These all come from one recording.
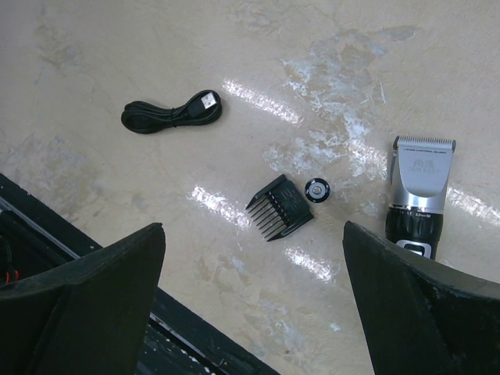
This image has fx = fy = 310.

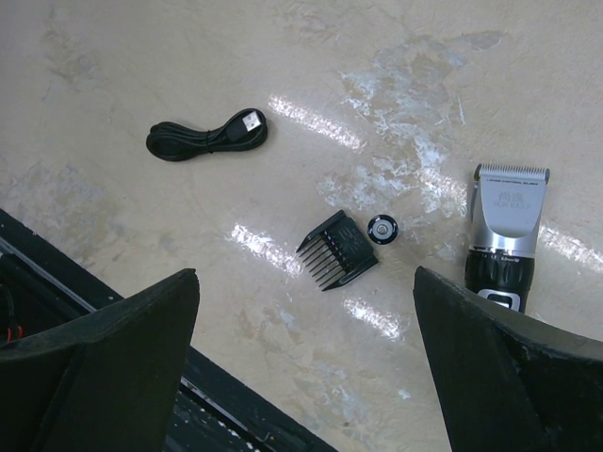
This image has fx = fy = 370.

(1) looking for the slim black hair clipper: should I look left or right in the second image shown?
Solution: right
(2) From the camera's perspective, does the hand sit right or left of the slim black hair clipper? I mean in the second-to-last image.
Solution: left
